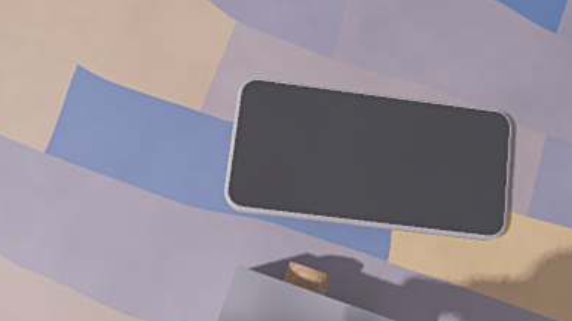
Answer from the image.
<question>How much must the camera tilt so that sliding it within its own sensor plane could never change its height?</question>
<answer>~13°</answer>
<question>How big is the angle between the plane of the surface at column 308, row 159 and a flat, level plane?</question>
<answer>~0°</answer>
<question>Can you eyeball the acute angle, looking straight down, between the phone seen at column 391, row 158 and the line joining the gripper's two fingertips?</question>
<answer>~6°</answer>
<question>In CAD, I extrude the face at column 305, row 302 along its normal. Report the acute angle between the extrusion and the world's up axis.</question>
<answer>~0°</answer>
